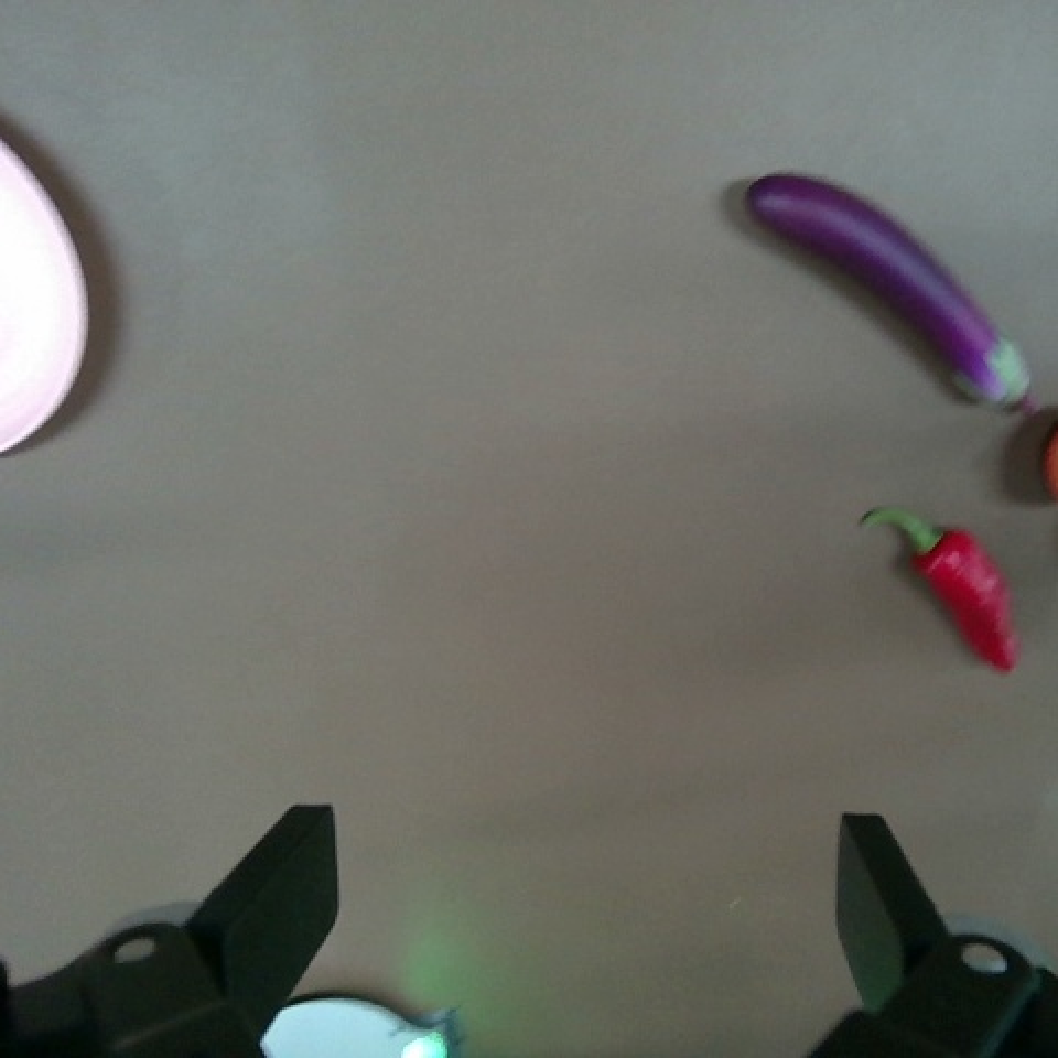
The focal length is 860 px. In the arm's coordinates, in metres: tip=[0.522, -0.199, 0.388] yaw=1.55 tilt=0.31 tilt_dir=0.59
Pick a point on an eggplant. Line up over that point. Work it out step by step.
Eggplant: at (887, 276)
Where the gripper would land: (506, 429)
Offset right in the image: about 0.226 m
Offset up in the image: about 0.088 m
Image right, in the arm's axes = (cos(yaw), sin(yaw)) = (cos(1.55), sin(1.55)) = (0.021, 1.000)
Image up, in the arm's axes = (-sin(yaw), cos(yaw)) = (-1.000, 0.021)
Move = offset right * image right + offset up * image up = 0.226 * (0.021, 1.000) + 0.088 * (-1.000, 0.021) = (-0.083, 0.228) m
Goal = tip + move = (0.522, -0.199) + (-0.083, 0.228) = (0.439, 0.029) m
Length of the move = sqrt((-0.083)^2 + 0.228^2) = 0.243 m
Lined up before the move (within 0.02 m)? 0.243 >= 0.02, so no
